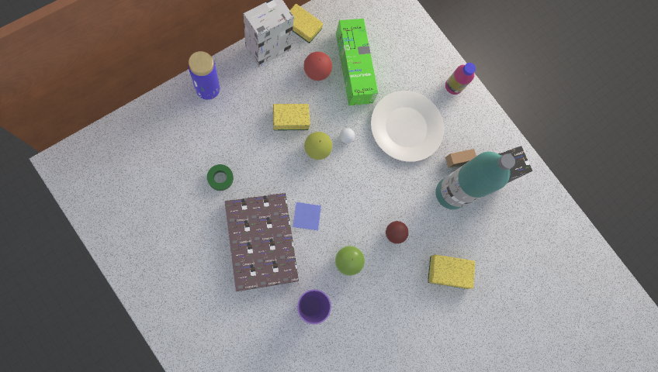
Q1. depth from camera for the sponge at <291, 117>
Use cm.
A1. 125 cm

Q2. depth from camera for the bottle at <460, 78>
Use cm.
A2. 129 cm

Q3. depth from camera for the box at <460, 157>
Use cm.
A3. 129 cm

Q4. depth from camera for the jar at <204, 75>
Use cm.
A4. 114 cm

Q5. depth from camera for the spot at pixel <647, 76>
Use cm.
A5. 240 cm

